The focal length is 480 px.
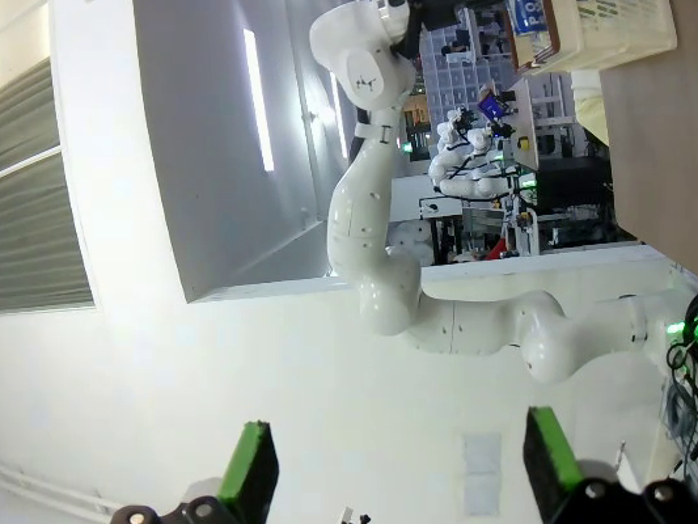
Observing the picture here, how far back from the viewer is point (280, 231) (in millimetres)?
3391

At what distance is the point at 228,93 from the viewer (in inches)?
110.22

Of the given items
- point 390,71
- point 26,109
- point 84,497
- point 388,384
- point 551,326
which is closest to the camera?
point 390,71

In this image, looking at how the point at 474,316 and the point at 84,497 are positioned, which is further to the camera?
the point at 84,497

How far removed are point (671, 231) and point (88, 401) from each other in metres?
3.046

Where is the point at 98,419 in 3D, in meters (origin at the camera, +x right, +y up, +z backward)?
(-1.590, -0.980, -2.597)

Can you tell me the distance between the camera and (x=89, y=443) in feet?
8.805

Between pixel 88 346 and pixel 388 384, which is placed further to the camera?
pixel 88 346

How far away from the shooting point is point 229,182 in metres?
2.789

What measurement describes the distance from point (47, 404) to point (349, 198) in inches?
119.09

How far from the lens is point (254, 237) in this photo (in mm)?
3026

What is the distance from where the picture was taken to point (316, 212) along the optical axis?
13.095ft

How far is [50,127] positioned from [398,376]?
2426mm

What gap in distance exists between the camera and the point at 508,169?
296.2 centimetres

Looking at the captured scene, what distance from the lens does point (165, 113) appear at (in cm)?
223.4

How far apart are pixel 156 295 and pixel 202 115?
1.040 metres

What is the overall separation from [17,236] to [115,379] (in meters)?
1.218

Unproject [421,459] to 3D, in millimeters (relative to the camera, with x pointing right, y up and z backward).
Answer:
(334, -930, -2092)

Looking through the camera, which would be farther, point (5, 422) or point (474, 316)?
point (5, 422)

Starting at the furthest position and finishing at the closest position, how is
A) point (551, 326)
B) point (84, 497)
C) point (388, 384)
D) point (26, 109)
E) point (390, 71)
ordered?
point (84, 497), point (26, 109), point (388, 384), point (551, 326), point (390, 71)

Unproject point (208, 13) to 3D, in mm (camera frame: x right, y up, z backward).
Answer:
(-881, 1539, -2585)

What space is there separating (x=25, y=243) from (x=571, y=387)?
3.251 metres

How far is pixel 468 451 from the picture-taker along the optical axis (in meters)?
2.026
